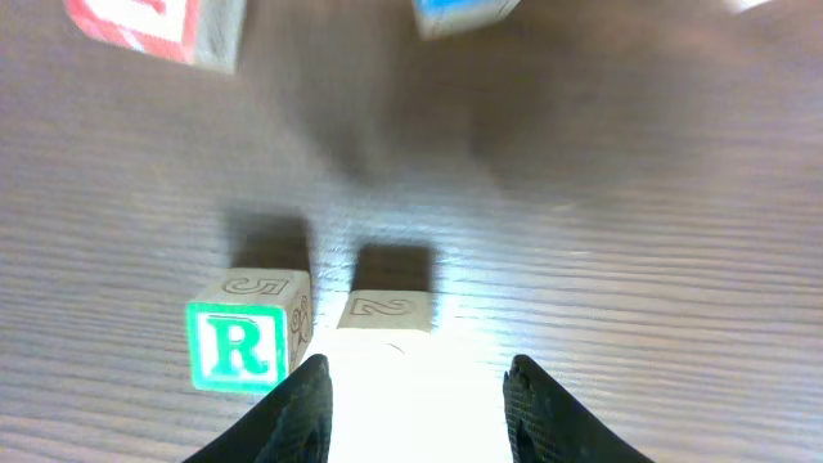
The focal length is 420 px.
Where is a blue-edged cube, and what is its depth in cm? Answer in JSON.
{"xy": [250, 313], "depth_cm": 12.0}
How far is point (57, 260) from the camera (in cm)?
14.9
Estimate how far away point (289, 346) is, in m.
0.126
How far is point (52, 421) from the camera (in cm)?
16.7
